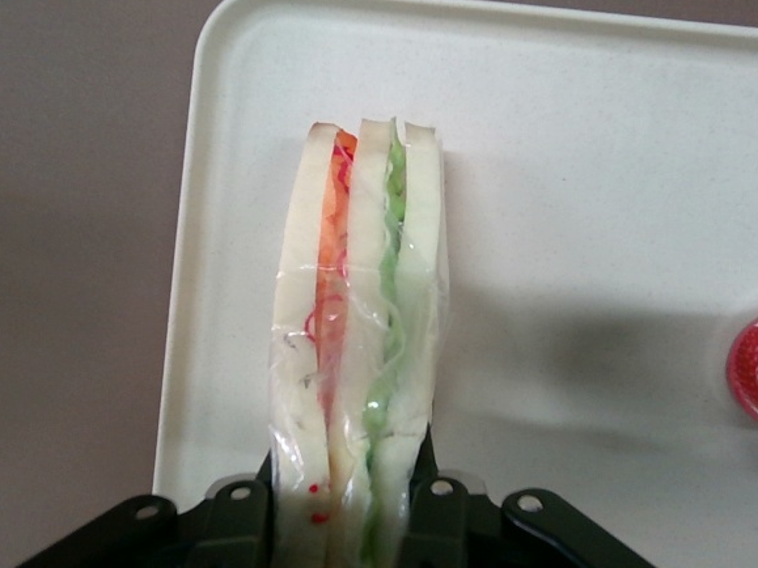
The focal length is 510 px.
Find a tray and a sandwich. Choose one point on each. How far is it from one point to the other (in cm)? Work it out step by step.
Tray: pixel (593, 136), depth ≈ 19.6 cm
Sandwich: pixel (359, 359), depth ≈ 12.7 cm
Offset across the image ≈ 11.3 cm
Depth offset = 19.6 − 12.7 = 6.9 cm
Straight-line distance = √(offset across the image² + depth offset²) = √(11.3² + 6.9²) = 13.2 cm
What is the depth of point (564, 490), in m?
0.21
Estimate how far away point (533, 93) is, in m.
0.20
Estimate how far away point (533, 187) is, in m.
0.20
